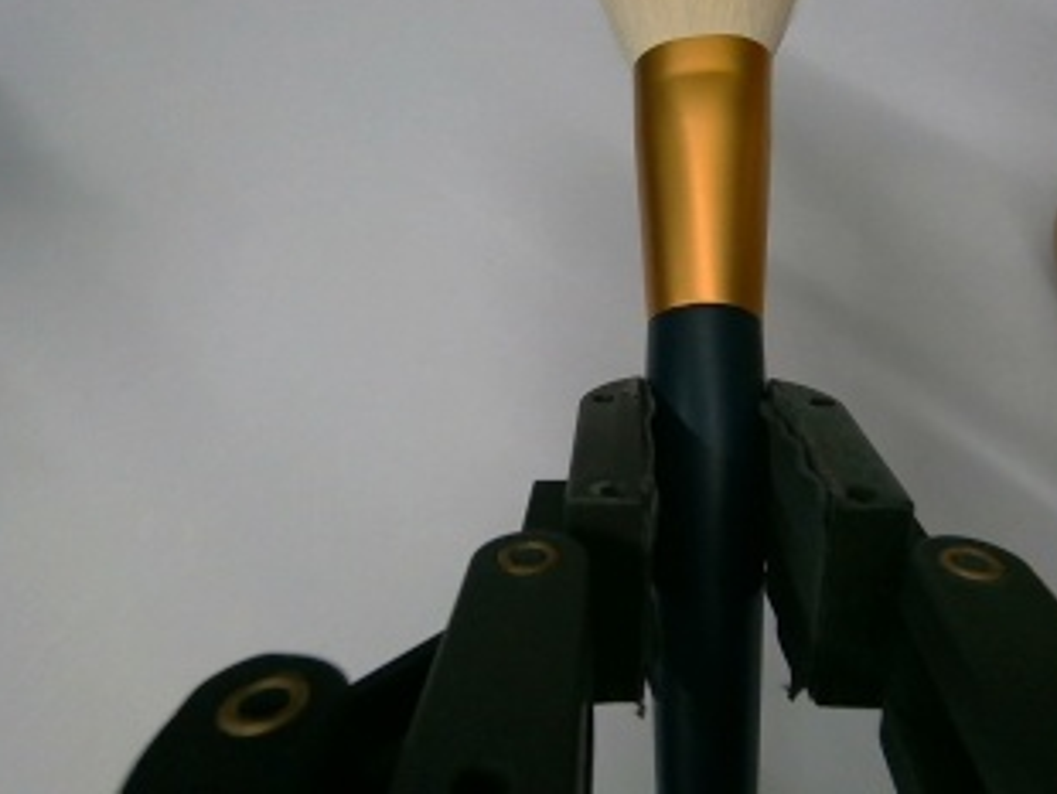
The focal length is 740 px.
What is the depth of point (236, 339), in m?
0.199
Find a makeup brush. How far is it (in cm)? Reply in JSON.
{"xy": [697, 25], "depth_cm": 9.2}
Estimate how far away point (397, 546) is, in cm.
17.0
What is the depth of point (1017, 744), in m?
0.048
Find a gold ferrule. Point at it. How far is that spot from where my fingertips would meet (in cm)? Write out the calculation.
Where the fingertips would meet: at (688, 428), depth ≈ 11.2 cm
Gold ferrule: at (704, 76), depth ≈ 9.2 cm
Forward = object depth − fingertip depth = 9.2 − 11.2 = -2.0 cm
Right of the fingertips ≈ 0.0 cm
Down from the fingertips ≈ -4.5 cm
Total distance = √(forward² + right² + down²) = √((-2.0)² + 0.0² + (-4.5)²) = 4.9 cm
